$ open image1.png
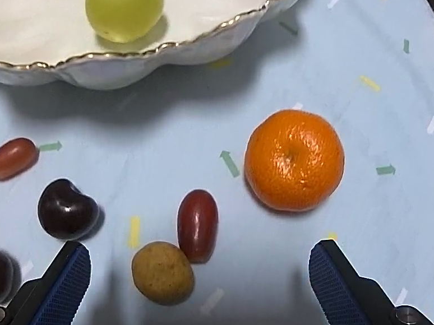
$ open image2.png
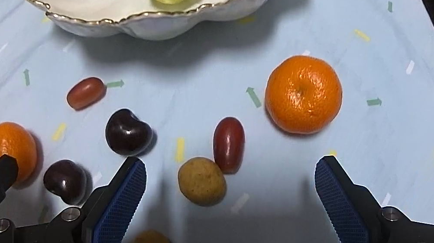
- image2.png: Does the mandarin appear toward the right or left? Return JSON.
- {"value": "right"}
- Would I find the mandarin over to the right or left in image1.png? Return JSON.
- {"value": "right"}
